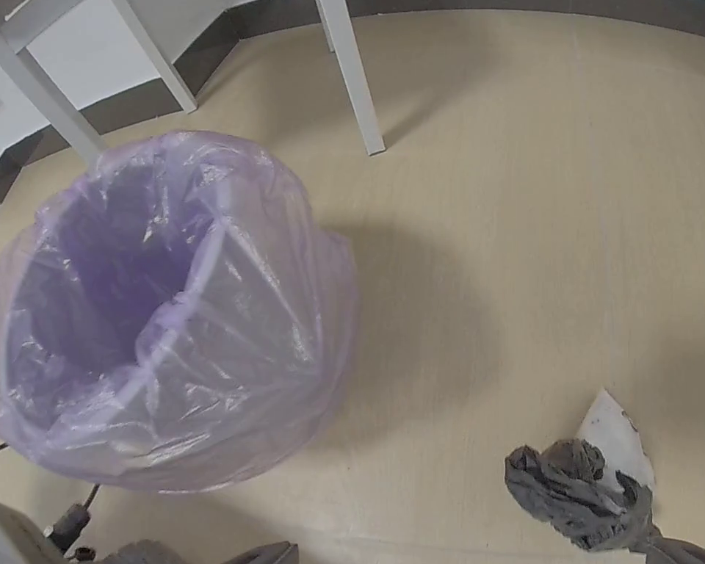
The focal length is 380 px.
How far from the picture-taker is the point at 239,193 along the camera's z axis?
0.230m

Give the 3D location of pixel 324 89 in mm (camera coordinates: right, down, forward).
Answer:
(-65, -355, 704)

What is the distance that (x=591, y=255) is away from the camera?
1.274 feet

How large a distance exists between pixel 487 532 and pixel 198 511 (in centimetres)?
32.2

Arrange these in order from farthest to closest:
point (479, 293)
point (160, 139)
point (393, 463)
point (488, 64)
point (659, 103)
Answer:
point (488, 64), point (659, 103), point (479, 293), point (393, 463), point (160, 139)

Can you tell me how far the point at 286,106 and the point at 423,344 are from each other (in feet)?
1.764

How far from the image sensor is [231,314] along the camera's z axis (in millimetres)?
200

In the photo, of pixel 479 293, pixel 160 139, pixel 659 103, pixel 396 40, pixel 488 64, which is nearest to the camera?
pixel 160 139

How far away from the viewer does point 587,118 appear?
1.645 feet

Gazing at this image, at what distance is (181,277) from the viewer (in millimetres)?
376

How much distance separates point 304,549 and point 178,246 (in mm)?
311

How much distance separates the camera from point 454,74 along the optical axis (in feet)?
2.068

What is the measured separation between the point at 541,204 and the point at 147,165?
1.379ft

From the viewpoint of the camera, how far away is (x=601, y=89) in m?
0.529

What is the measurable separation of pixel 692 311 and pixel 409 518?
388mm

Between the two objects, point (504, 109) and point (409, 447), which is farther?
point (504, 109)

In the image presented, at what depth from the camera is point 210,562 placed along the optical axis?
355 millimetres

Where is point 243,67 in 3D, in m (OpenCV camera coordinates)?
(-0.267, -0.490, 0.863)

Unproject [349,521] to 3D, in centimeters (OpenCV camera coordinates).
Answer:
(-1.4, 22.9, 33.2)

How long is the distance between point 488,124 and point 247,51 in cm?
67.3

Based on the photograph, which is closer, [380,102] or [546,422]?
[546,422]

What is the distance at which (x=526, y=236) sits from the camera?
42.6cm

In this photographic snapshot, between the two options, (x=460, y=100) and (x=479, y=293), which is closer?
(x=479, y=293)
